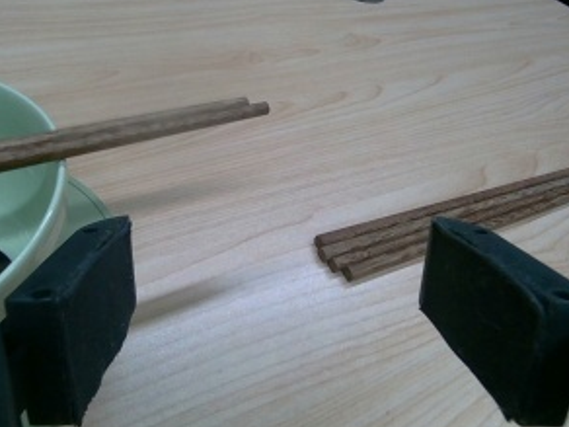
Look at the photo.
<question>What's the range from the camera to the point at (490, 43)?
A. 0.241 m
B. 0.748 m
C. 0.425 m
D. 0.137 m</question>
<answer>C</answer>
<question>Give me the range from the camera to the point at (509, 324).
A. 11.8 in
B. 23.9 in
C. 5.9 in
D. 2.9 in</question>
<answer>D</answer>
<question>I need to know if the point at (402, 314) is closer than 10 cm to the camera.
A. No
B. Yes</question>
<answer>A</answer>
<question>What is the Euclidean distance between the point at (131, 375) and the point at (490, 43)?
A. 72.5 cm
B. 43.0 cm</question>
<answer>B</answer>
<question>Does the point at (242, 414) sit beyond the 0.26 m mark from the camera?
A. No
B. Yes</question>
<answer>A</answer>
